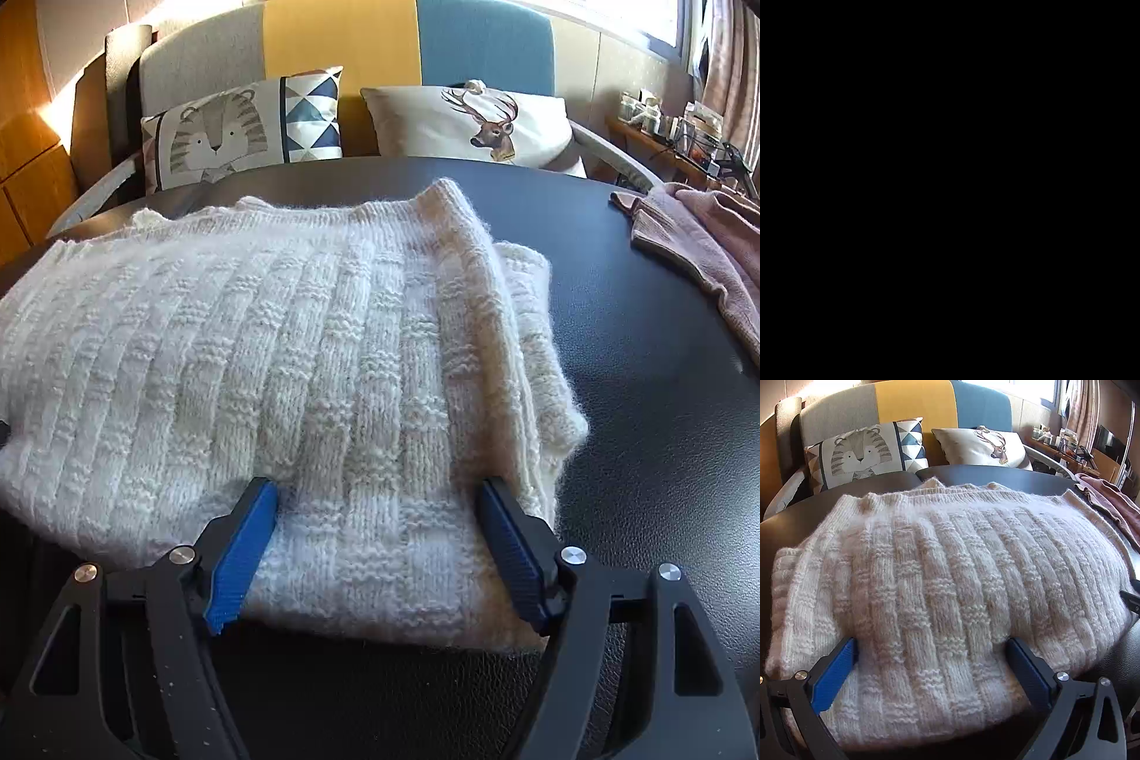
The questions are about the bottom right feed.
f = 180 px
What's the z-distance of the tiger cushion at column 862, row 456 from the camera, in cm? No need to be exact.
I'd say 54cm.
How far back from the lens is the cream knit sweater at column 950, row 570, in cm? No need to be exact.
The camera is 11cm from the cream knit sweater at column 950, row 570.
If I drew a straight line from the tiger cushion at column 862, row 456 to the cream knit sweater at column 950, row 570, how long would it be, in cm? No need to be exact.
Around 71cm.
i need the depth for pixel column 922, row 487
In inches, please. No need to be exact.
Roughly 9in.
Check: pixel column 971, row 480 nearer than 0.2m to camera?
No
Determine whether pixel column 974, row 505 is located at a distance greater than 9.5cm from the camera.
Yes
